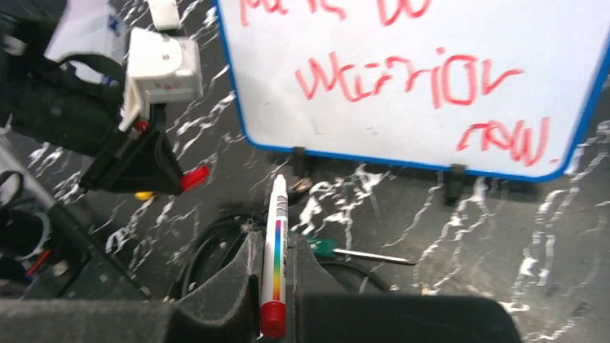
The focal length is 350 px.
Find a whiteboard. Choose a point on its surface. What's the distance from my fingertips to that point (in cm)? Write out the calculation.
Where the fingertips would meet: at (278, 241), depth ≈ 14.9 cm
Whiteboard: at (432, 85), depth ≈ 27.7 cm
Ahead = object depth - fingertip depth = 27.7 - 14.9 = 12.8 cm
Right of the fingertips ≈ 11.4 cm
Down from the fingertips ≈ -10.8 cm
Distance = √(ahead² + right² + down²) = √(12.8² + 11.4² + (-10.8)²) = 20.3 cm
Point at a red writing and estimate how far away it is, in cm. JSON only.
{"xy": [516, 142], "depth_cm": 27.4}
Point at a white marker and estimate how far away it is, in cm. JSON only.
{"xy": [278, 260], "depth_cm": 11.1}
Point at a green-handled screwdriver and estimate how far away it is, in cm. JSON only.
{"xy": [324, 248], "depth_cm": 33.2}
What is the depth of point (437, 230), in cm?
32.1
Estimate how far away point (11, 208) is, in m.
0.442
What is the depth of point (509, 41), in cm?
23.9
